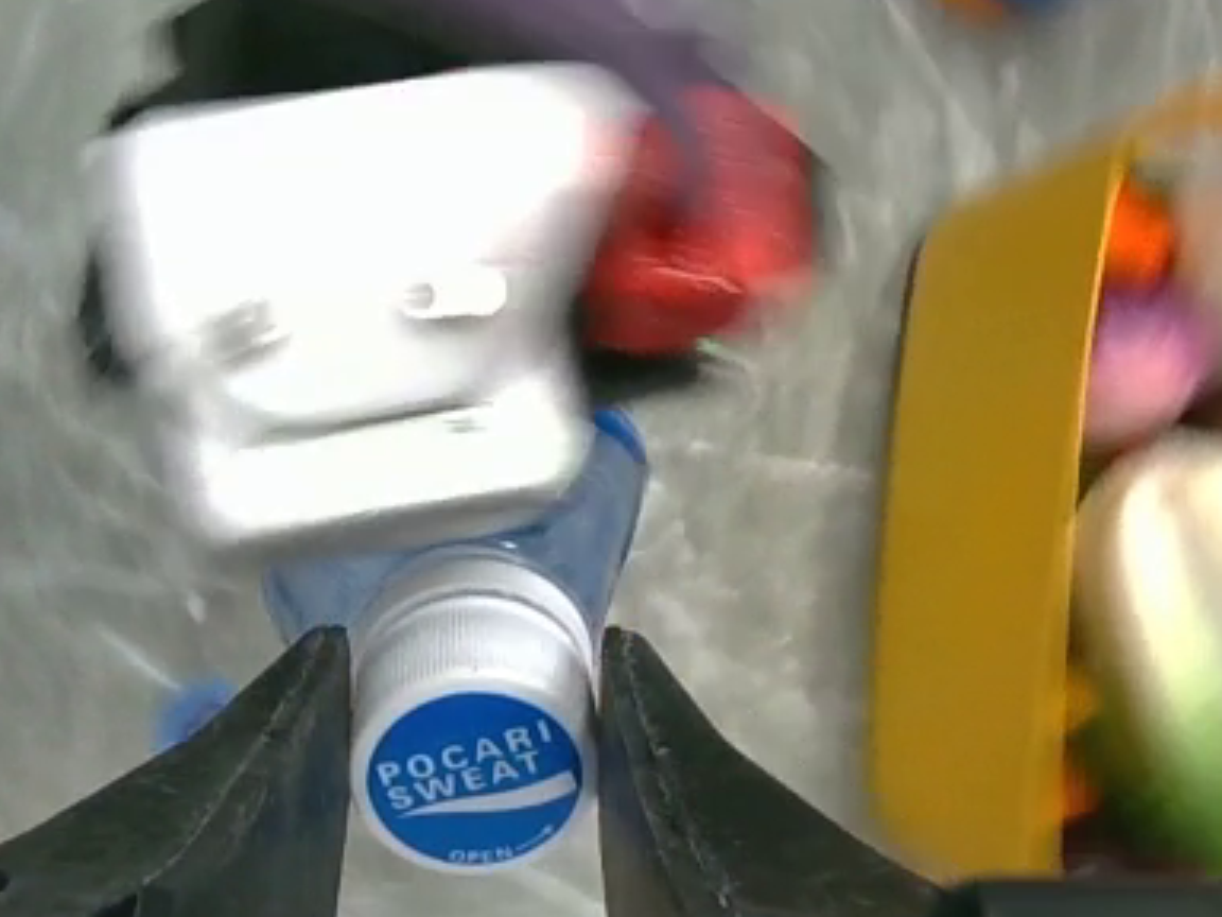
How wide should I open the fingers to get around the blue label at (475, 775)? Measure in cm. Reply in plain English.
It measures about 2.3 centimeters.
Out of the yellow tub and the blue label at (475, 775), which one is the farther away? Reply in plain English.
It's the yellow tub.
